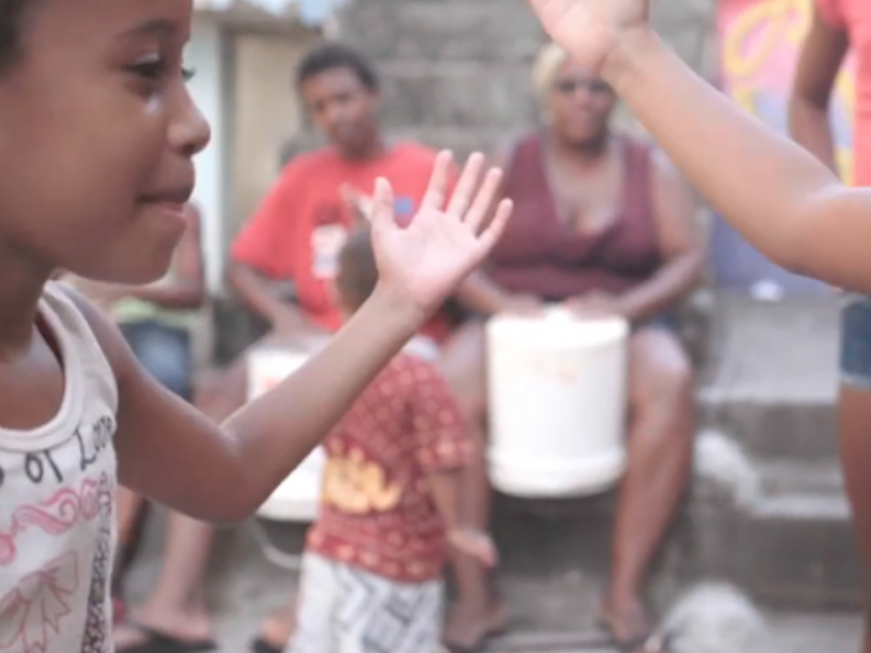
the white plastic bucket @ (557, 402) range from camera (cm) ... 318
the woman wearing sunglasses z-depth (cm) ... 344
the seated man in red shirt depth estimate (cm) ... 356
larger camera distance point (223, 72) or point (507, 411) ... point (223, 72)
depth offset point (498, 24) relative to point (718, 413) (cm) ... 88
